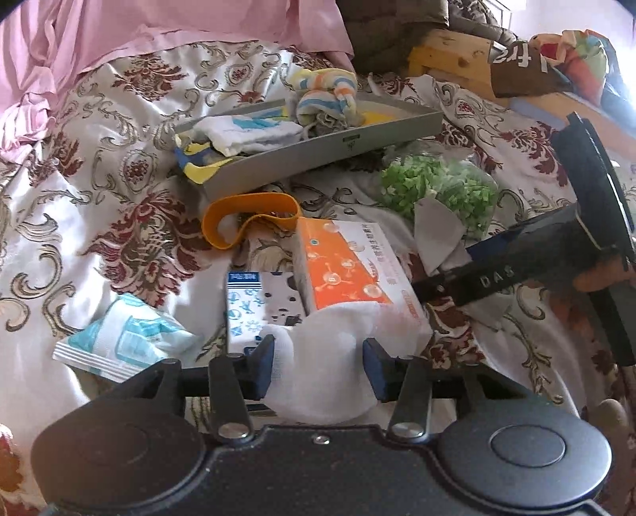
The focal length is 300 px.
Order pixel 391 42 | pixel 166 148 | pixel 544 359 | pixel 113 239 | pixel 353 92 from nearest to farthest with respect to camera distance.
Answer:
1. pixel 544 359
2. pixel 113 239
3. pixel 353 92
4. pixel 166 148
5. pixel 391 42

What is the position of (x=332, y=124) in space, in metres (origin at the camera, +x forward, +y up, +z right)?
(0.339, 0.188, 0.014)

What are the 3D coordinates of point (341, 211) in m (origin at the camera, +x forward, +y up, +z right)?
(0.333, 0.071, 0.023)

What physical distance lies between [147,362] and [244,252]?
16.8 centimetres

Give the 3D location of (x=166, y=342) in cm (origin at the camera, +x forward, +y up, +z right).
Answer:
(17.7, -4.6, -10.4)

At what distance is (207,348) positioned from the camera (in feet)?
0.63

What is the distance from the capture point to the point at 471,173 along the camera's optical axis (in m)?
0.33

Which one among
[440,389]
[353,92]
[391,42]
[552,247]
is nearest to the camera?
[440,389]

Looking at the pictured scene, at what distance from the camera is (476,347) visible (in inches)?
8.48

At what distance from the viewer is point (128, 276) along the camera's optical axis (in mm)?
236

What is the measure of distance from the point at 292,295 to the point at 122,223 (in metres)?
0.22

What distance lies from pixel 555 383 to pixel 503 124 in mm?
498

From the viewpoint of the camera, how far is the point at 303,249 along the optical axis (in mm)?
230

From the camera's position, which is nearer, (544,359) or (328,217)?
(544,359)

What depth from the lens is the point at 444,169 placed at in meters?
0.33

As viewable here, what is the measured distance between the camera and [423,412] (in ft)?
0.22

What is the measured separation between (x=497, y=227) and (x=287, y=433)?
0.37m

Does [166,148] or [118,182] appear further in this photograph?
[166,148]

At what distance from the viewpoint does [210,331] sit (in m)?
0.20

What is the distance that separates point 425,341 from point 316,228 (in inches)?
5.04

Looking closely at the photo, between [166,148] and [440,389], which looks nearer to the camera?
[440,389]

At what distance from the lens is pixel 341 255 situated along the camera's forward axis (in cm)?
22.8

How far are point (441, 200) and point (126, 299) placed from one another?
30.0 cm
